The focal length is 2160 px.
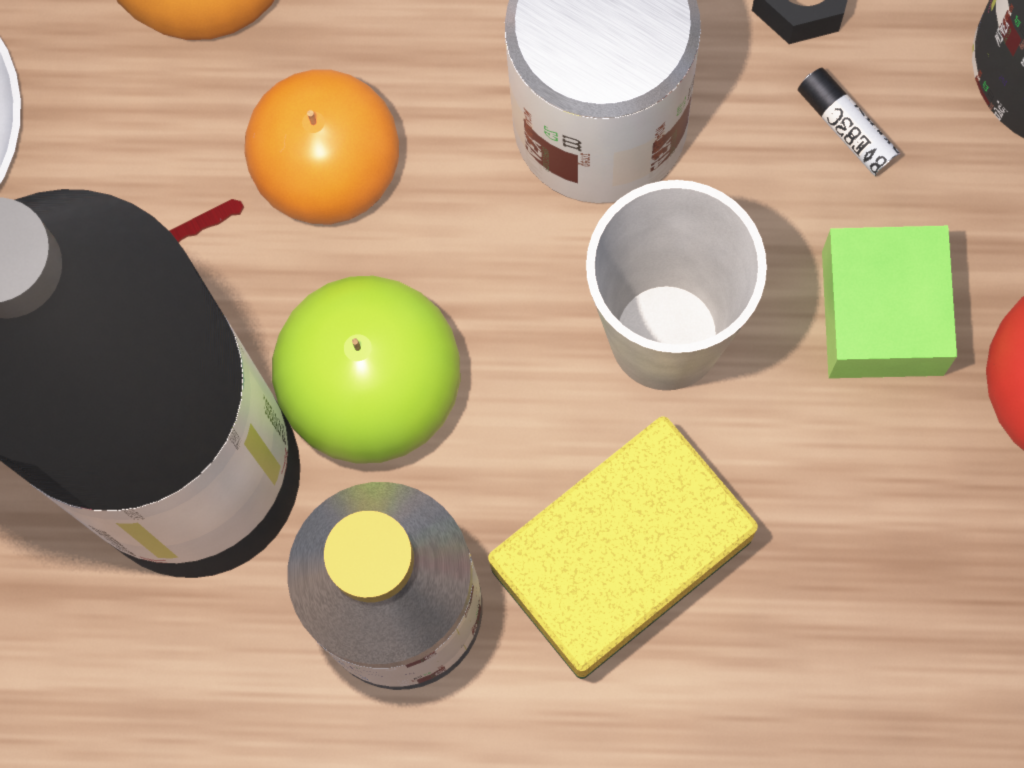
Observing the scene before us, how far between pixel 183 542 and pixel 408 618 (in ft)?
0.32

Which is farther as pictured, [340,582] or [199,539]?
[199,539]

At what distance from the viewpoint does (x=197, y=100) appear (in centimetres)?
92.8

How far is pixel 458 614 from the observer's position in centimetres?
77.6

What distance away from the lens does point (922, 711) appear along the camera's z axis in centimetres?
85.7

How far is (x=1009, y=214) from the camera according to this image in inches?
35.59

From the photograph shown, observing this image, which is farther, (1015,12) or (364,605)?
(1015,12)

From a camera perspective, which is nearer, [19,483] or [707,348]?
[707,348]

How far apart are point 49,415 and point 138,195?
0.30 metres

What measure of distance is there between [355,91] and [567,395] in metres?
0.15

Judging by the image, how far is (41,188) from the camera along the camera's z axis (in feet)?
3.02

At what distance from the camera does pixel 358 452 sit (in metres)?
0.84

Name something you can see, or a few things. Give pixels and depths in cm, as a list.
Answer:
- sponge [622,547]: 84.3 cm
- can [601,90]: 80.6 cm

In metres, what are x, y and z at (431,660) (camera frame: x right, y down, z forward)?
(-0.030, 0.103, 0.804)

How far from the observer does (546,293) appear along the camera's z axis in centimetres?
90.3

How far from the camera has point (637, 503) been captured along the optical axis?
847 millimetres

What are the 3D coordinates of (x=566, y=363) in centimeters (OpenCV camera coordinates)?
(2.3, -0.9, 89.5)

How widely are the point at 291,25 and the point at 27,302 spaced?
36.9 cm
